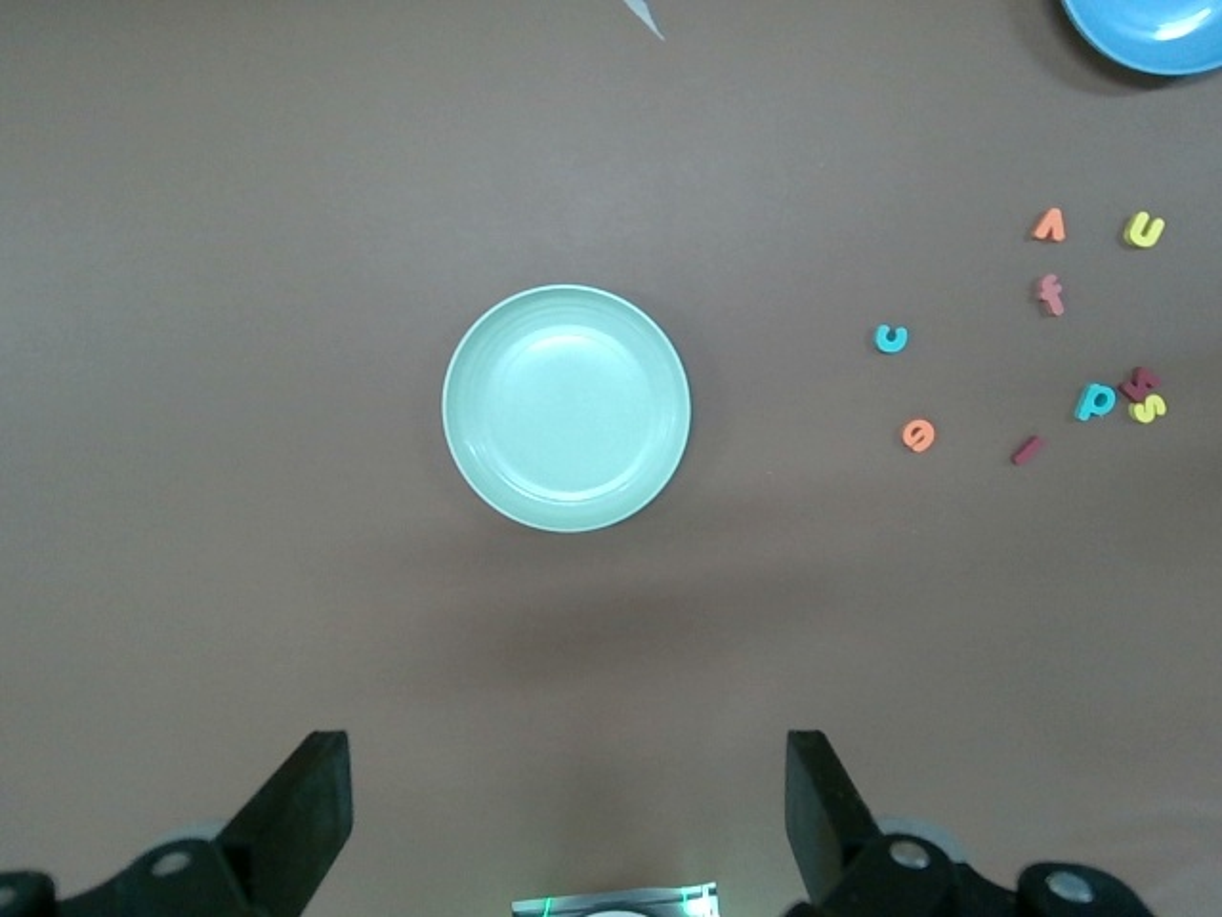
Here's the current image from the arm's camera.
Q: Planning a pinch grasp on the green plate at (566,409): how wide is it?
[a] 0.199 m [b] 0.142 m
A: [a]
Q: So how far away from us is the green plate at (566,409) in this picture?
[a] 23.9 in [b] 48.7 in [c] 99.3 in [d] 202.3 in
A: [a]
